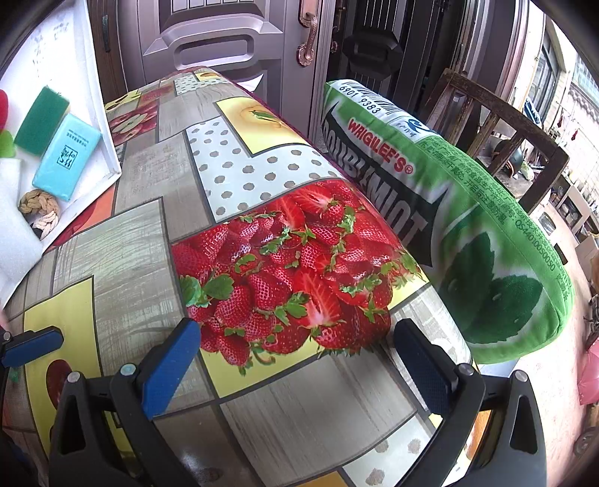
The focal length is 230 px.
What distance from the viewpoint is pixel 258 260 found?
0.438ft

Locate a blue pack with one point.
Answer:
[67,157]

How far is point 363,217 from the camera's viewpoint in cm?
15.3

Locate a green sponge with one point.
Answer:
(39, 120)

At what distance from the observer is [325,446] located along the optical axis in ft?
0.254

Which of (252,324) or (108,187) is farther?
(108,187)

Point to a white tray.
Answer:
[109, 150]

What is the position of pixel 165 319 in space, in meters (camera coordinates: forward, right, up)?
(0.110, -0.073, -0.036)

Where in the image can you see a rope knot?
(39,212)

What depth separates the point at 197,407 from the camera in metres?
0.086

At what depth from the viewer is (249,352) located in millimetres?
103

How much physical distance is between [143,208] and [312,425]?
0.187 metres

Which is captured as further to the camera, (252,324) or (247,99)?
(247,99)

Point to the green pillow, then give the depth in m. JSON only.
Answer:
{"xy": [468, 232], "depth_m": 0.227}

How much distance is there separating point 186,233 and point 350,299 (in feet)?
0.364

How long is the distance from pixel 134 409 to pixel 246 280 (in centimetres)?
9.0

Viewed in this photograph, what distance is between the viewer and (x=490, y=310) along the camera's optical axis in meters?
0.202

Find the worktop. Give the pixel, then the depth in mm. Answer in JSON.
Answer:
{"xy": [142, 240], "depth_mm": 137}

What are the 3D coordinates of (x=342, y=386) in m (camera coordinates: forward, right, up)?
(0.095, 0.022, -0.063)

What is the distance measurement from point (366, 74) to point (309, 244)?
68.66 inches

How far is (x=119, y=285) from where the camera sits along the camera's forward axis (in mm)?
118

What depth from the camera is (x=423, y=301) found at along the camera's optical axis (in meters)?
0.123

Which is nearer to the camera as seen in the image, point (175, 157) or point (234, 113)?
point (175, 157)
